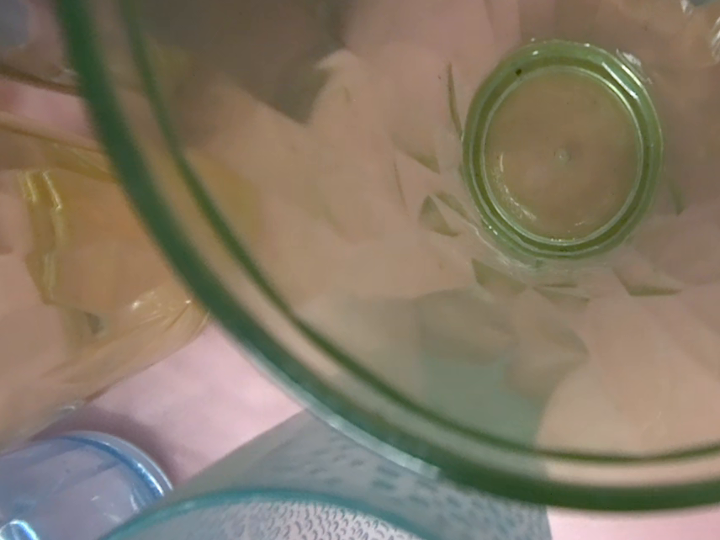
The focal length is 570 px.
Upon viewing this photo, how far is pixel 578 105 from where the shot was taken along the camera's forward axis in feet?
0.55

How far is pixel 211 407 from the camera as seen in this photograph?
205 millimetres

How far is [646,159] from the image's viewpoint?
0.16m

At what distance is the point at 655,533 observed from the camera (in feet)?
0.55

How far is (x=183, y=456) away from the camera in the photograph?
8.19 inches

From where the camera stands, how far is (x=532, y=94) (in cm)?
17.0

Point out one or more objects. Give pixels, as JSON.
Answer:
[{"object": "tall green ribbed glass", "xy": [560, 161]}]

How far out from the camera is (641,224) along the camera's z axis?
6.41 inches

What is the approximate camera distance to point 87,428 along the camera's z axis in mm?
216
